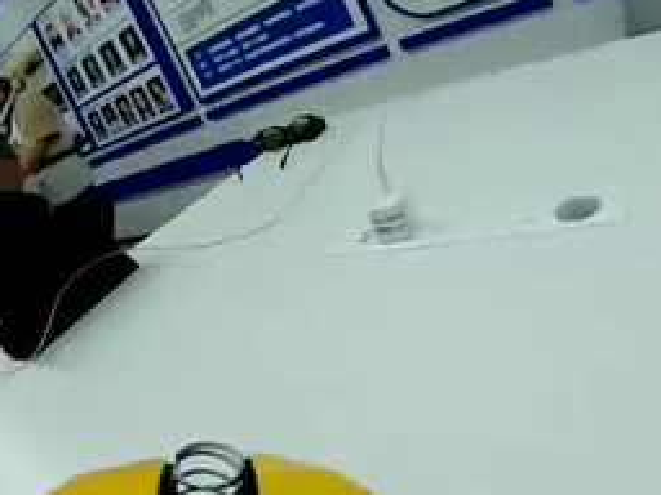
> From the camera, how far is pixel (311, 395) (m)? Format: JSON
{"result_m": 0.352}
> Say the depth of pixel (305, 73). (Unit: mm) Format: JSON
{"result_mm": 2527}
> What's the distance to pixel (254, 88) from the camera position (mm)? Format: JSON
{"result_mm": 2722}
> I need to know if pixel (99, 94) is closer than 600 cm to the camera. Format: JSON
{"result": true}
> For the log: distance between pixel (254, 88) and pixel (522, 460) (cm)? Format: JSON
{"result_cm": 269.4}
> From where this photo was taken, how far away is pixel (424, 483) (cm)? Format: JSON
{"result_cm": 25.0}
